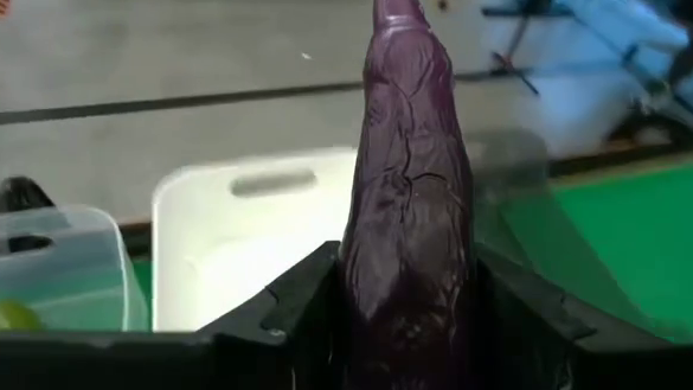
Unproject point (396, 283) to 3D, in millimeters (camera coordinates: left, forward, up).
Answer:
(-10, 76, -18)

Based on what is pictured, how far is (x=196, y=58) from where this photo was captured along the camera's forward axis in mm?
1744

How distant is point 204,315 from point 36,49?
199.7 centimetres

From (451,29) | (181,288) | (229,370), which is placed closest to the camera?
(229,370)

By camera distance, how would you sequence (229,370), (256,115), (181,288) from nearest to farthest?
(229,370) < (181,288) < (256,115)

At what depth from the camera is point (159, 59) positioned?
169.9 centimetres

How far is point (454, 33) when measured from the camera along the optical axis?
7.346 ft

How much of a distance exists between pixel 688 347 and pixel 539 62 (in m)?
2.53

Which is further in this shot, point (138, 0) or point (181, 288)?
point (138, 0)

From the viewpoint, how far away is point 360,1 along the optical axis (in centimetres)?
231.5

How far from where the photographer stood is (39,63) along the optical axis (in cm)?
157.9

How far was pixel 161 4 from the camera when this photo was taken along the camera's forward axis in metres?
1.99

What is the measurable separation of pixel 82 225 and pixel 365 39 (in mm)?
2053

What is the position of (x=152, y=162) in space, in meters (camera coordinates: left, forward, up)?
(0.675, 1.343, 0.111)

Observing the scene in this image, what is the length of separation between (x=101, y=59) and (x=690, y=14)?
117.39 inches

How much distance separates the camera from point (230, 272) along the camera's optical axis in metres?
0.24

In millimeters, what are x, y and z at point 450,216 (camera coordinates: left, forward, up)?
(-22, 80, -4)

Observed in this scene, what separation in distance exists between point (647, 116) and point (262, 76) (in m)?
1.55

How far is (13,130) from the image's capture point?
4.430 feet

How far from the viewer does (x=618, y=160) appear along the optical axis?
409 mm

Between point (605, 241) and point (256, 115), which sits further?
point (256, 115)

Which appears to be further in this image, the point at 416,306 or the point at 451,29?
the point at 451,29

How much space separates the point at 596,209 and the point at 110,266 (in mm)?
412
